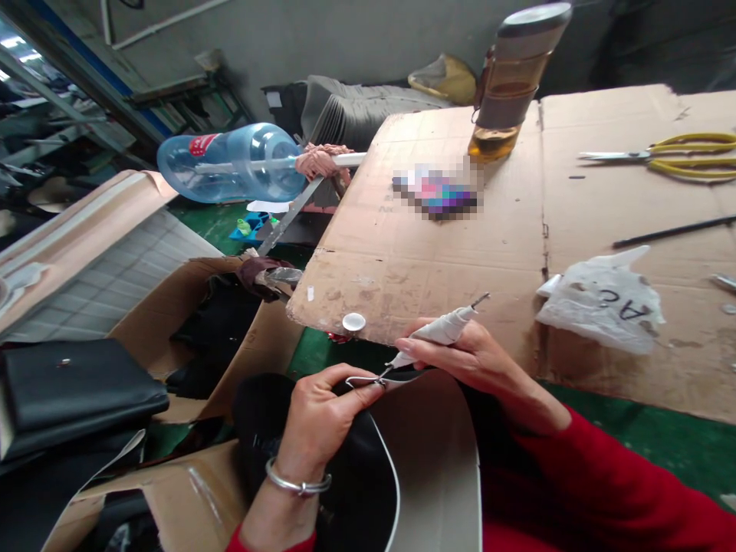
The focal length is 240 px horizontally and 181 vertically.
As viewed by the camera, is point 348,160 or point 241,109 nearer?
point 348,160

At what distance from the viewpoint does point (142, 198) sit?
88.1cm

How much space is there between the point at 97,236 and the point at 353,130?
1.03 meters

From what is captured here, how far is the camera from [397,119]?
0.61m

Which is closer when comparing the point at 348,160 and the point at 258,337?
the point at 348,160

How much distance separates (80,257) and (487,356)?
117.7 cm

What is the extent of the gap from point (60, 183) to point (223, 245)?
830 millimetres

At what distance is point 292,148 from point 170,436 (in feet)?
4.55

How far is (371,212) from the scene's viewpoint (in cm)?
44.0

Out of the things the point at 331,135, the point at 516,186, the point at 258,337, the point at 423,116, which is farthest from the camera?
the point at 331,135

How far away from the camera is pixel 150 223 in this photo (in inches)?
33.42

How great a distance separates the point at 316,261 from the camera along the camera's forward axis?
40.4 centimetres

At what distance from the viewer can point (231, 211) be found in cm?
171.0

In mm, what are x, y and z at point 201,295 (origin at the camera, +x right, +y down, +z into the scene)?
(-733, 116, 982)

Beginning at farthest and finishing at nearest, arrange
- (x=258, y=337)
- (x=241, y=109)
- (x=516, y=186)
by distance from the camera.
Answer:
(x=241, y=109) > (x=258, y=337) > (x=516, y=186)

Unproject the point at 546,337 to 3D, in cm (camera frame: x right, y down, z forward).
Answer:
(20.3, 9.4, 29.8)

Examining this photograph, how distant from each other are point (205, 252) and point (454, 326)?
4.110 ft

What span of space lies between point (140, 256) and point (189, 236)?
23.1 centimetres

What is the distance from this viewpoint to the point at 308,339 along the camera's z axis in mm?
1006

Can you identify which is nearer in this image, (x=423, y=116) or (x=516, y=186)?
(x=516, y=186)

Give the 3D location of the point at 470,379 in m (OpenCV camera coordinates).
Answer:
(0.091, 0.125, 0.231)

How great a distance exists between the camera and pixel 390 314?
1.104 ft

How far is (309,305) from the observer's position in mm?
363
